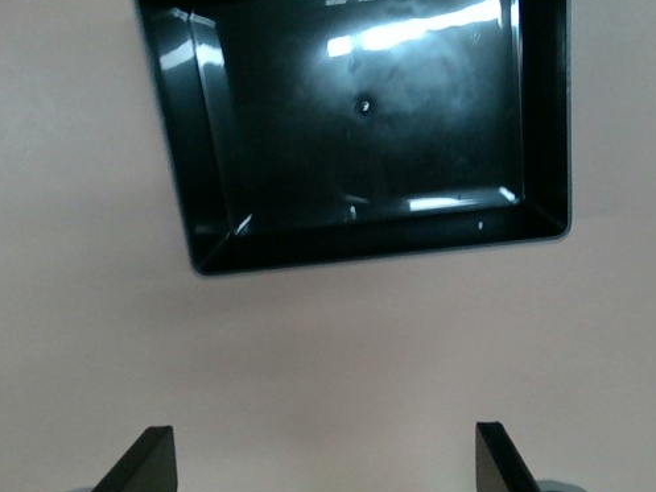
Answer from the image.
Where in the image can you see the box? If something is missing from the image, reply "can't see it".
(545, 89)
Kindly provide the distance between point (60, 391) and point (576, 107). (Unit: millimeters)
around 648 mm
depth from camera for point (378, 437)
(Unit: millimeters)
around 600 mm
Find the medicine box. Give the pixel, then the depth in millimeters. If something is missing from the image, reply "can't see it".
can't see it
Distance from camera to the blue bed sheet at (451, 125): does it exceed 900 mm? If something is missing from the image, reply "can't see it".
can't see it
